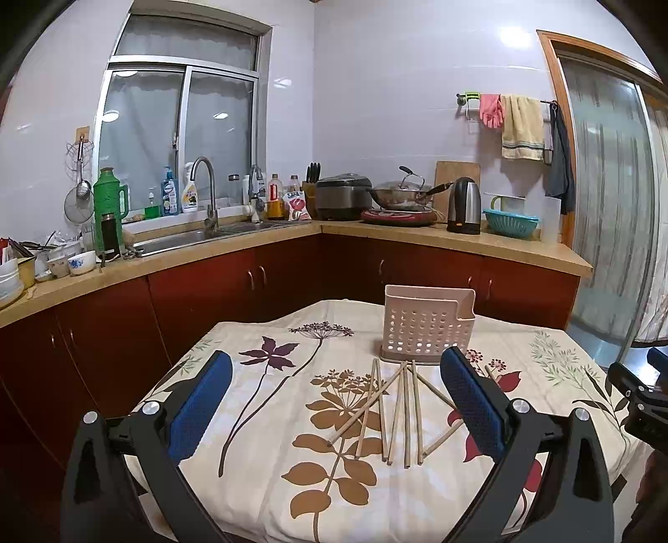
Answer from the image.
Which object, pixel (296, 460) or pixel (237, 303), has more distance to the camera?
pixel (237, 303)
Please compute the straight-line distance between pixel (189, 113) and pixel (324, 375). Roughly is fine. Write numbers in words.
one hundred sixty-two centimetres
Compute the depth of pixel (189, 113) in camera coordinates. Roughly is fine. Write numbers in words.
one hundred twelve centimetres
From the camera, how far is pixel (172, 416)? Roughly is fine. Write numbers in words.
six centimetres
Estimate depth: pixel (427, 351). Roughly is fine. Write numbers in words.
forty-eight centimetres
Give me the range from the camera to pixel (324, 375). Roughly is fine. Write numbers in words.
forty-seven centimetres
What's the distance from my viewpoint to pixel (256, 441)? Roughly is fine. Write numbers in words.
thirty-one centimetres
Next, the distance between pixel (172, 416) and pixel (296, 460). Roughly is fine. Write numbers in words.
thirty centimetres
